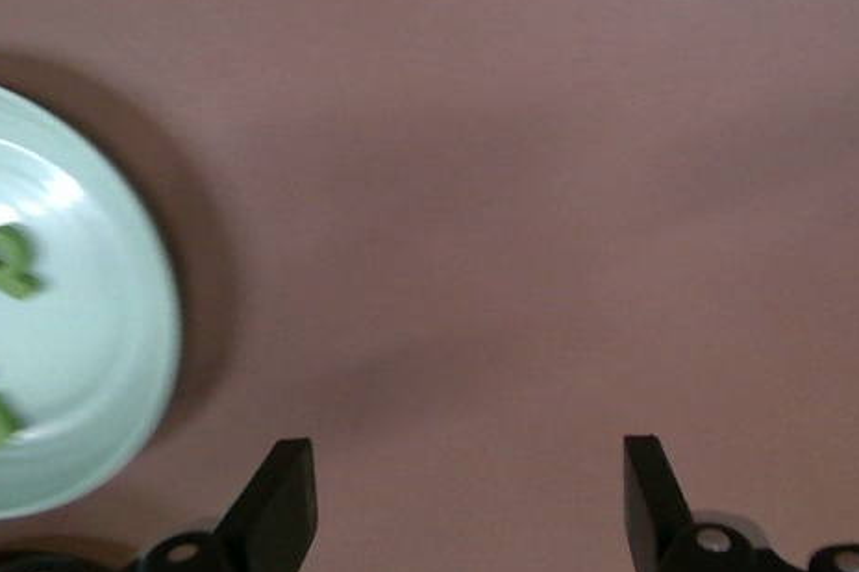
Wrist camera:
How far are the pincers' tips from the green plate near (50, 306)? Roughly is fine.
Answer:
10 inches
